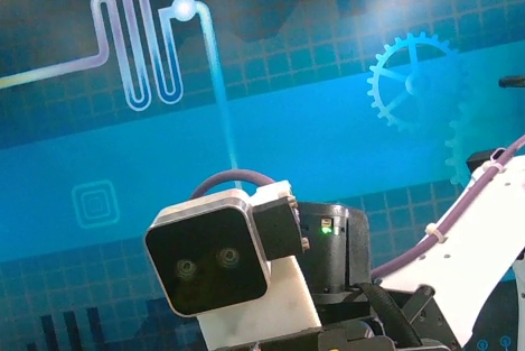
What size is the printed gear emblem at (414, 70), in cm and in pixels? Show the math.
Physical size: about 14.5 cm
Edges: (411, 34), (419, 127)
Size in pixels = sqrt((419 - 411)^2 + (127 - 34)^2) = 93 px
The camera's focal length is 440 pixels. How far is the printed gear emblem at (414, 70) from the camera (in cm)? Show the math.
Depth = focal length * physical size / size in pixels = 440 * 14.5 / 93 = 68.6 cm
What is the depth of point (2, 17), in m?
0.712
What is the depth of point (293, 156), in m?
0.701
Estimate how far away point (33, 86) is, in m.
0.720
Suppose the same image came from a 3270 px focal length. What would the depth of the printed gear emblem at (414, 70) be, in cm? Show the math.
Depth = focal length * physical size / size in pixels = 3270 * 14.5 / 93 = 509.8 cm
